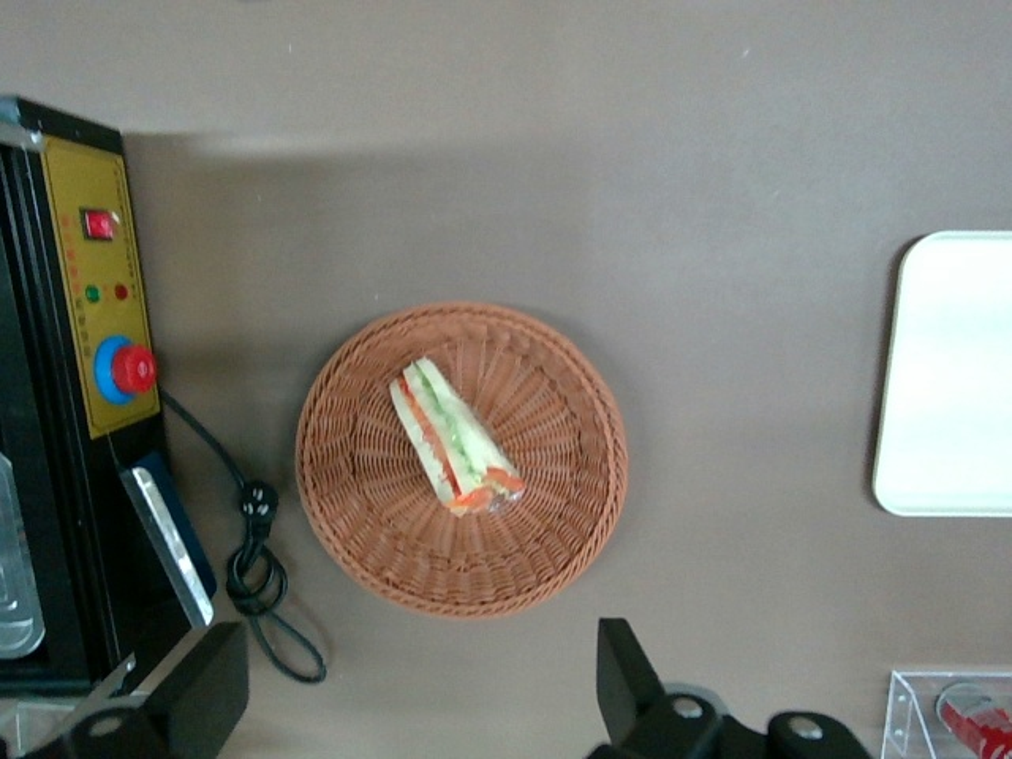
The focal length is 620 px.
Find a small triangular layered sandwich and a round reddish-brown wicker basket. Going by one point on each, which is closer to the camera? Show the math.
Small triangular layered sandwich: at (454, 435), depth ≈ 49.3 cm
Round reddish-brown wicker basket: at (372, 538), depth ≈ 58.7 cm
Compare the depths: 49.3 < 58.7
Closer to the camera: small triangular layered sandwich
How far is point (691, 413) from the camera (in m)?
0.582
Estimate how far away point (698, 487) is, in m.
0.596
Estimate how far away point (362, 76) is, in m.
0.532
